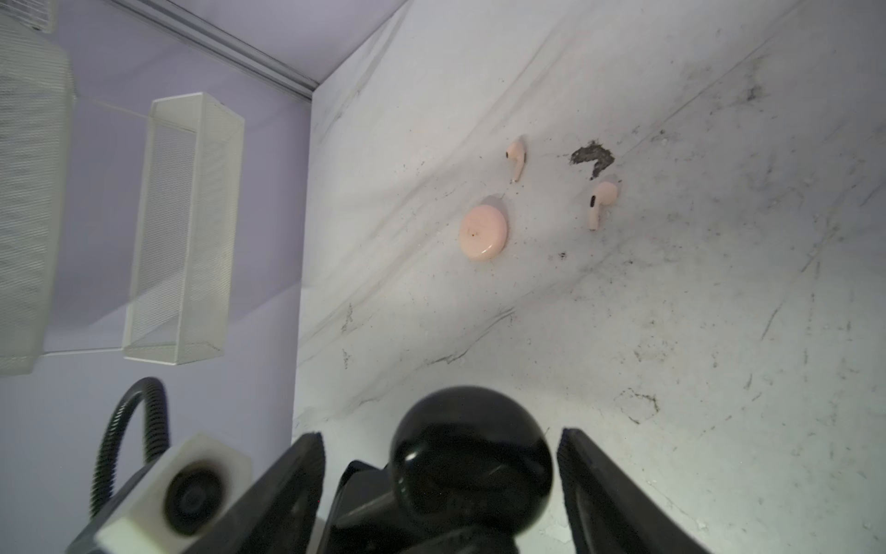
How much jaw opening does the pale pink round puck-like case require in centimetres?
It measures about 4.6 centimeters.

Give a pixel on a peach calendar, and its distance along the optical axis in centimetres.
This photo doesn't show any peach calendar.

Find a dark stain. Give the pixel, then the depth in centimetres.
<594, 154>, 23.9 centimeters

